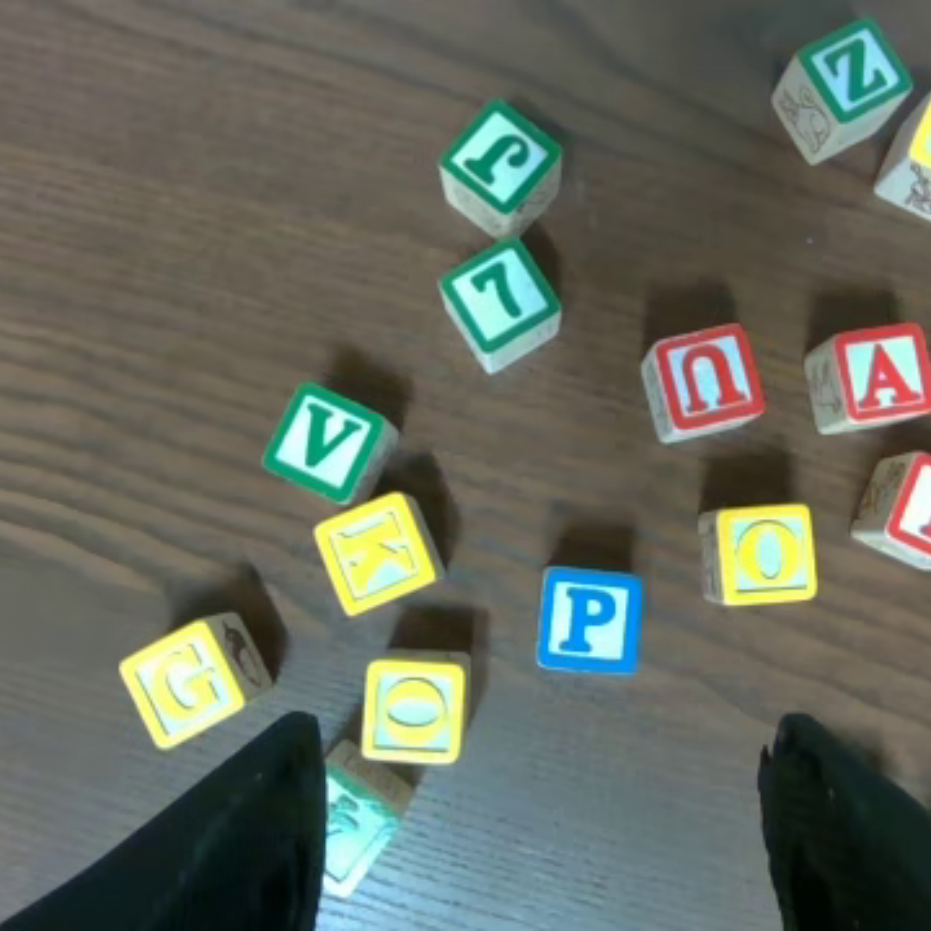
To drag the yellow-topped end cube near x=381, y=557 away from the yellow cube near x=753, y=539, should I pull it leftward in the picture?
Answer: yes
Pulling a string tight with the yellow-topped end cube near x=381, y=557 as the anchor and the yellow cube near x=753, y=539 as the far end, which way does it stretch in the image, right or left?
Answer: right
